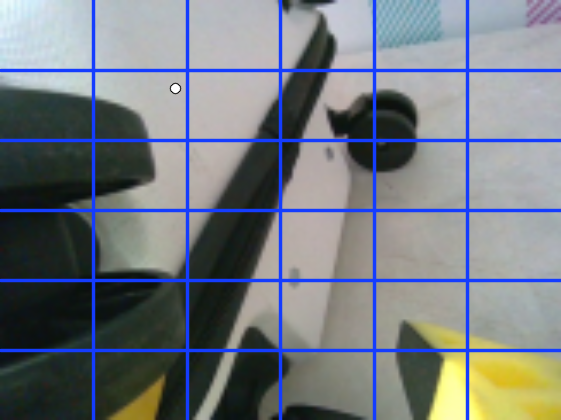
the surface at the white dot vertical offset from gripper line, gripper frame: up 57 mm
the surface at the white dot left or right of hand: left
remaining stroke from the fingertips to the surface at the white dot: 72 mm
